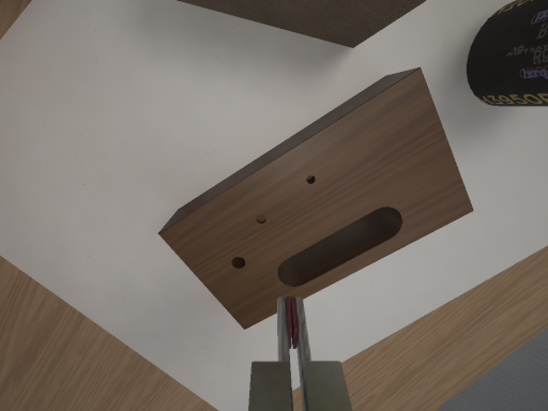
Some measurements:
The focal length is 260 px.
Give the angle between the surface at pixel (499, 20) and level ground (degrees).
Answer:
89
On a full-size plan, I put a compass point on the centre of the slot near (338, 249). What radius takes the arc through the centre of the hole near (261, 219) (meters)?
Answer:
0.07
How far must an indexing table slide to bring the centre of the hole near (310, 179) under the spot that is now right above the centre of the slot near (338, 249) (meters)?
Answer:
0.06
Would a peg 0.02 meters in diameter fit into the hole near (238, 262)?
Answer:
no
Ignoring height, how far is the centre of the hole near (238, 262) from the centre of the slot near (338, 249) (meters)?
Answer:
0.08
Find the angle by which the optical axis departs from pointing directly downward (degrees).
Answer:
21
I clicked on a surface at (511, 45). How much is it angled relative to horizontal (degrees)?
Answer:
90
